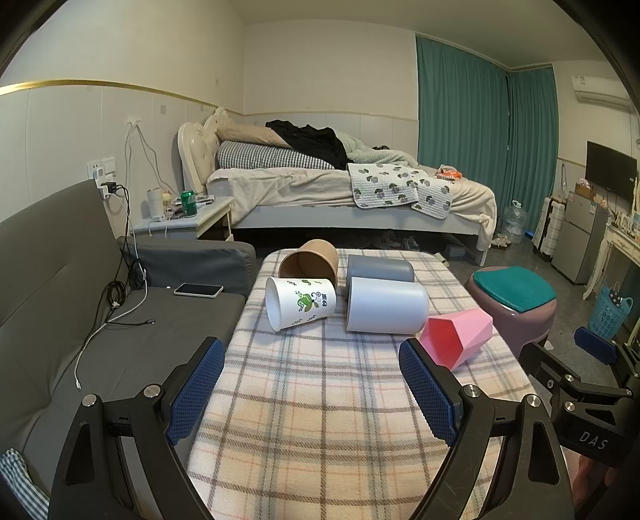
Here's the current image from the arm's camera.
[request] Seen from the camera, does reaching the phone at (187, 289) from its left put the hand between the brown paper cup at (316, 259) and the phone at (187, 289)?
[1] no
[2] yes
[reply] [1]
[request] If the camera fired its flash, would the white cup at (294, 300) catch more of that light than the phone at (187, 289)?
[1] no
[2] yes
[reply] [2]
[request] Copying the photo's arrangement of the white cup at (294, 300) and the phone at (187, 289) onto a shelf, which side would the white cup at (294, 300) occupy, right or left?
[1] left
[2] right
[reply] [2]
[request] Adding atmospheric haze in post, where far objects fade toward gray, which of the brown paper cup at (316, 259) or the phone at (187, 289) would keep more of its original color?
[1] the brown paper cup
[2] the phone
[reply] [1]
